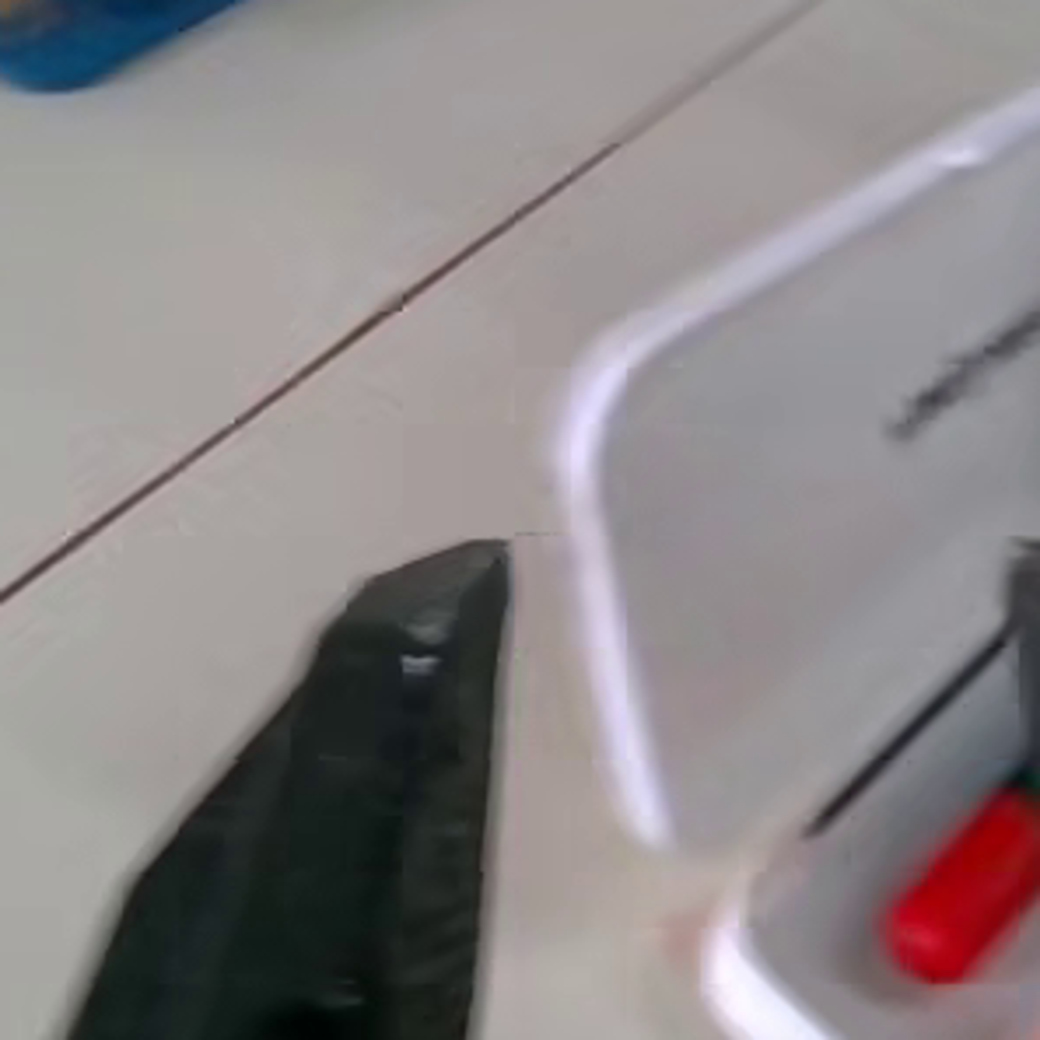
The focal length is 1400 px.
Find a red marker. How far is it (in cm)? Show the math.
Location: (996, 866)
Edges: (937, 854), (1018, 927)
Size in pixels = √((1018 − 937)² + (927 − 854)²) = 109 px
Physical size ≈ 1.7 cm
Depth = focal length × physical size ÷ size in pixels = 1400 × 1.7 ÷ 109 = 21.8 cm
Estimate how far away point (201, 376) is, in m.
0.296
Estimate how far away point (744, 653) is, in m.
0.214
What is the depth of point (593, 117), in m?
0.388
